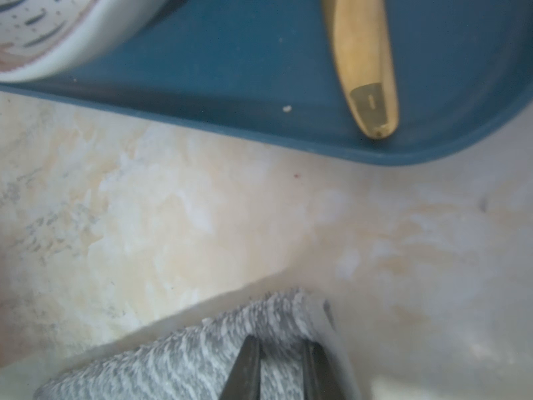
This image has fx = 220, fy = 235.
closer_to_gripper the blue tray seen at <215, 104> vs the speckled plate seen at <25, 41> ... The blue tray
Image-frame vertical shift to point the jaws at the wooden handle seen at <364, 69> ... Up
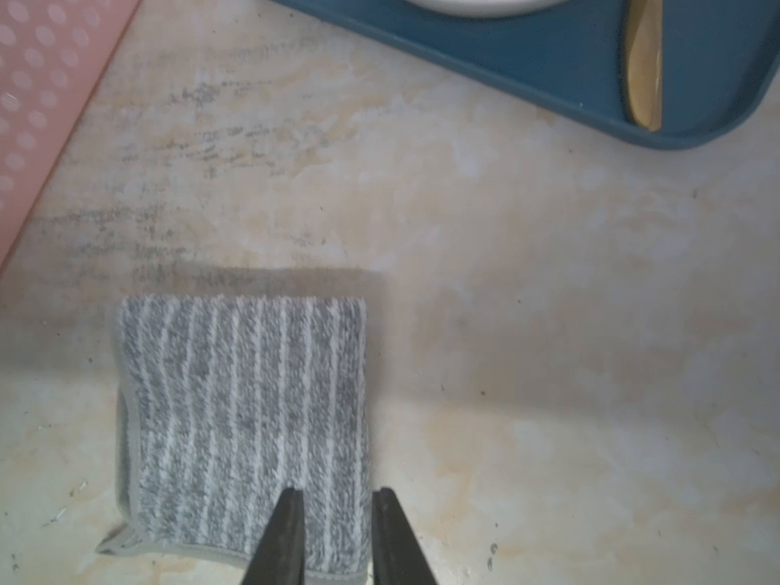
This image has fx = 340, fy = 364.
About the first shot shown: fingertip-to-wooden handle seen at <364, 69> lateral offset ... Right 0.022 meters
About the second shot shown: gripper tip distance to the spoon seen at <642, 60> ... 0.232 meters
